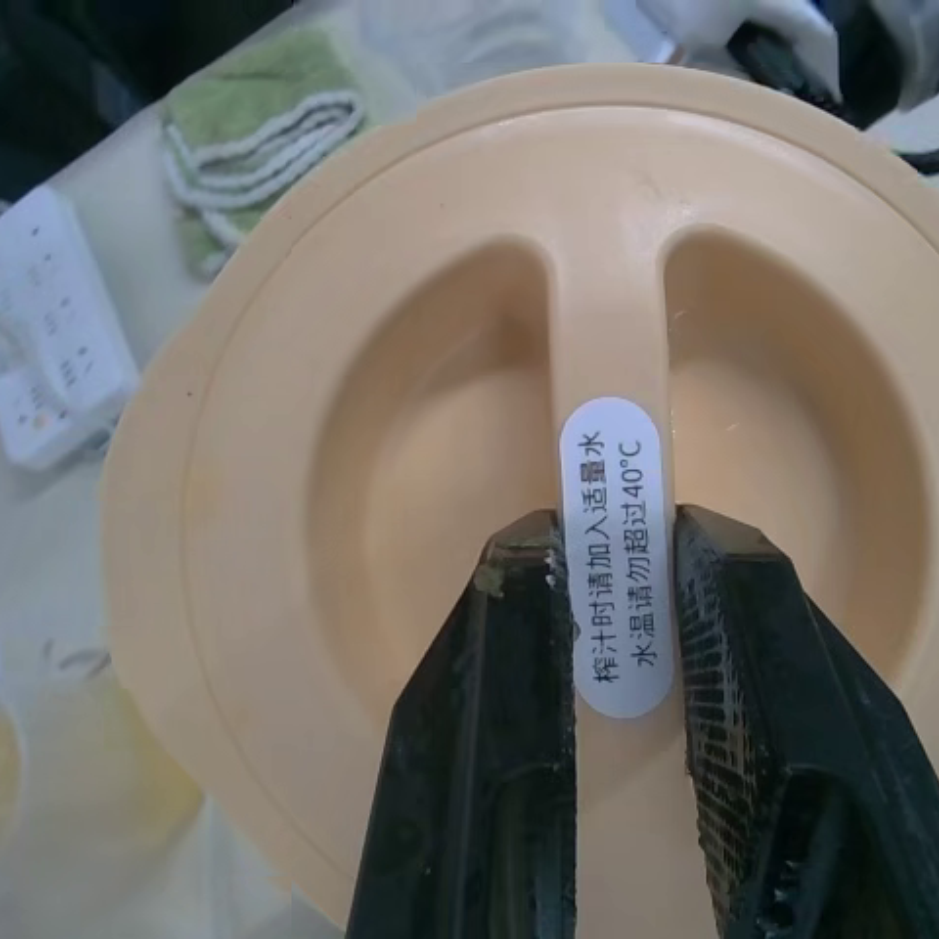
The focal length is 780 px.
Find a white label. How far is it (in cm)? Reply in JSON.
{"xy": [609, 441], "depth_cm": 10.1}
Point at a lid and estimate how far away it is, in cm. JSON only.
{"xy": [679, 243], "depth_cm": 11.1}
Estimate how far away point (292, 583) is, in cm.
10.3
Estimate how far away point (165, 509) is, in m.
0.105
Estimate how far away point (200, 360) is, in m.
0.108
